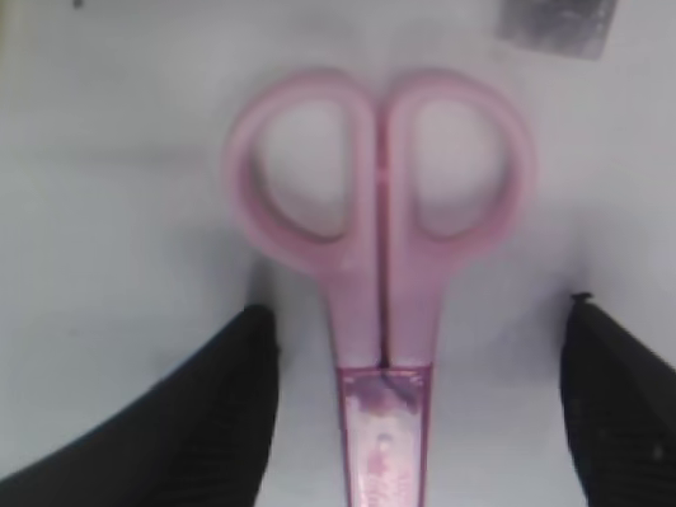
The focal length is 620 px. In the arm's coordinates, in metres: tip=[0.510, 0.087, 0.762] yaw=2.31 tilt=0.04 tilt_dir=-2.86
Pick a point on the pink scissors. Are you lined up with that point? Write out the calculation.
Pink scissors: pixel (383, 275)
Spot straight below the gripper: (418, 350)
Offset right in the image ≈ -0.006 m
Offset up in the image ≈ 0.017 m
Image right, in the arm's axes = (cos(yaw), sin(yaw)) = (cos(2.31), sin(2.31)) = (-0.674, 0.739)
Image up, in the arm's axes = (-sin(yaw), cos(yaw)) = (-0.739, -0.674)
Move = offset right × image right + offset up × image up = -0.006 × (-0.674, 0.739) + 0.017 × (-0.739, -0.674) = (-0.009, -0.016) m
Goal = tip + move = (0.510, 0.087) + (-0.009, -0.016) = (0.501, 0.071) m
Distance to move = √((-0.009)² + (-0.016)²) = 0.018 m
Lined up (within 0.02 m)? 0.018 < 0.02, so yes
